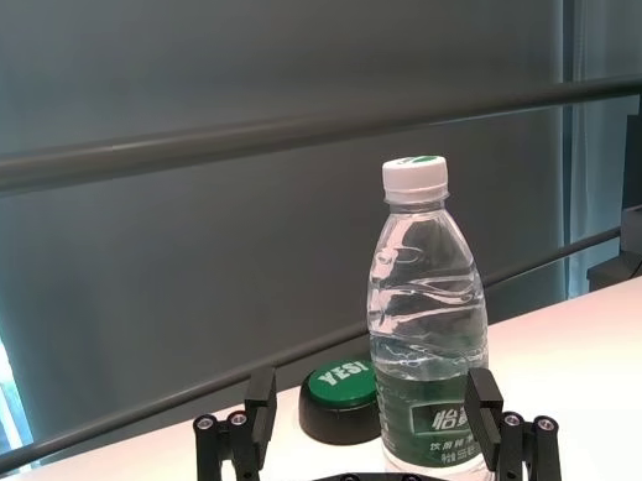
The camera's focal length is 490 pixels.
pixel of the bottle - <431, 327>
